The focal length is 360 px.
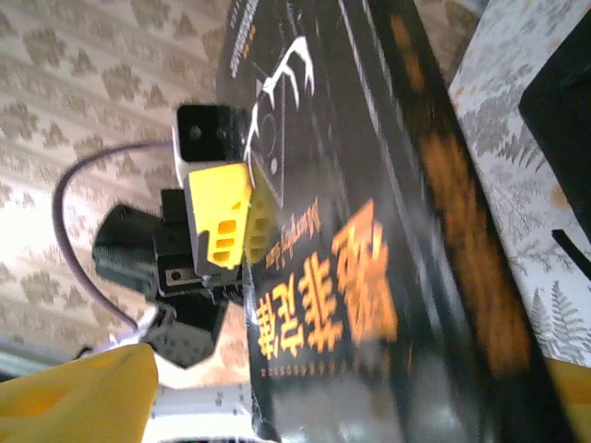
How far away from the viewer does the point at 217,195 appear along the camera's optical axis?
0.175 metres

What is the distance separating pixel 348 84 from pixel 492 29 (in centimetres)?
68.5

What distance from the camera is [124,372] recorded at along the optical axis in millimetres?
78

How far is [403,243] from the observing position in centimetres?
6.6

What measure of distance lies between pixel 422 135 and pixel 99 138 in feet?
2.418

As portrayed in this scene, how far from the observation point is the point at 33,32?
0.628 metres

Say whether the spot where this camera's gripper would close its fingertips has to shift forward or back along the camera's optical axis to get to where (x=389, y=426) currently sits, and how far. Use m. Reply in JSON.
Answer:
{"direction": "back", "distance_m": 0.023}

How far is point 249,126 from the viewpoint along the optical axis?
0.545 ft

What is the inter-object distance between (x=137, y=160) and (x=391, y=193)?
70.9 centimetres

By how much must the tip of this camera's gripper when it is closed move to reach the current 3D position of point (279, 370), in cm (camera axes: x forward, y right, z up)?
(4.5, -0.8, -2.2)

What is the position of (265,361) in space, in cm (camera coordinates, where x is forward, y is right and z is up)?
(15.5, -1.4, -6.0)

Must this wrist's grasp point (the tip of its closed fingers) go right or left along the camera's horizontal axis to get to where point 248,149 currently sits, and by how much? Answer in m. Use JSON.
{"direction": "left", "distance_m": 0.024}

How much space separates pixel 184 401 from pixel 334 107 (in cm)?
44.0

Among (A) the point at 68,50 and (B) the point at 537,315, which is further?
(A) the point at 68,50

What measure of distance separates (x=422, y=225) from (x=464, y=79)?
68.5 cm

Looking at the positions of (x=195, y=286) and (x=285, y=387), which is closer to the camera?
(x=285, y=387)

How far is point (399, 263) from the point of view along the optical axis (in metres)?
0.067

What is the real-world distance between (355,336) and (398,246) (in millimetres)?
29

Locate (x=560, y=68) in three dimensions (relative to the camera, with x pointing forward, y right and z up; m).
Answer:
(0.285, 0.209, 0.122)

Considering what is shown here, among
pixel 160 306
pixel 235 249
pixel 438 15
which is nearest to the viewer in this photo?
pixel 235 249

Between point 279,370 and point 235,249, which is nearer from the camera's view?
point 279,370

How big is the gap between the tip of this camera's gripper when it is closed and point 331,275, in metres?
0.023

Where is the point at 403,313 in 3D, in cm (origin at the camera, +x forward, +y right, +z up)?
(6.6, 1.9, -1.7)

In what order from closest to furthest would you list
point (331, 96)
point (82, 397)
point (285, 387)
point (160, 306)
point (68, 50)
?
point (82, 397) < point (331, 96) < point (285, 387) < point (160, 306) < point (68, 50)

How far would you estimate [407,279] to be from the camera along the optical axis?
0.065 meters

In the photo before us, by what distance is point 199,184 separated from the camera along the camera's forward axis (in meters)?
0.180

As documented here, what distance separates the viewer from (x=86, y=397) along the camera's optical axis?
0.066 metres
